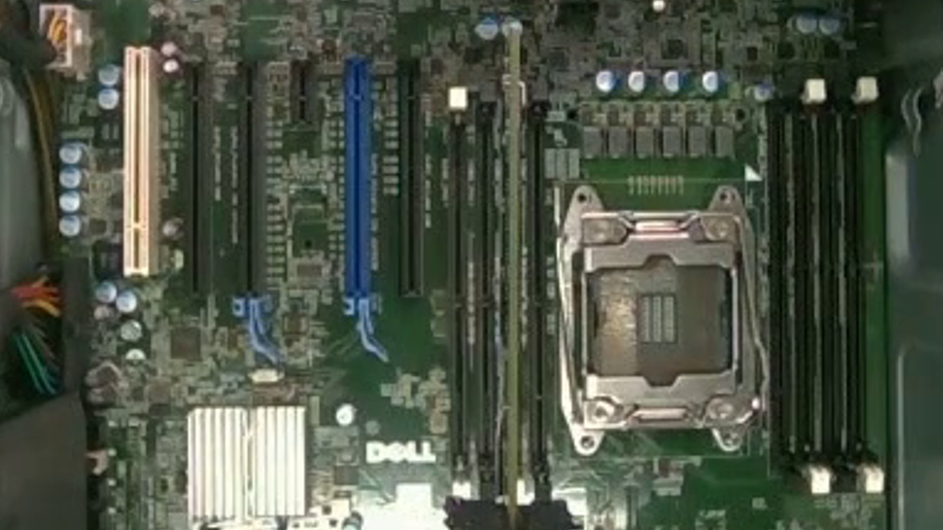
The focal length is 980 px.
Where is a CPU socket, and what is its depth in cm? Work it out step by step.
Location: (659, 343)
Opposite edges: (659, 215), (662, 428)
Size in pixels = √((662 − 659)² + (428 − 215)²) = 213 px
Real size ≈ 8.2 cm
Distance = focal length × real size / size in pixels = 980 × 8.2 / 213 = 37.7 cm
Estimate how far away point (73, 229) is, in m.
0.369
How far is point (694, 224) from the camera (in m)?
0.379
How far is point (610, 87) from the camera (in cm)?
38.0
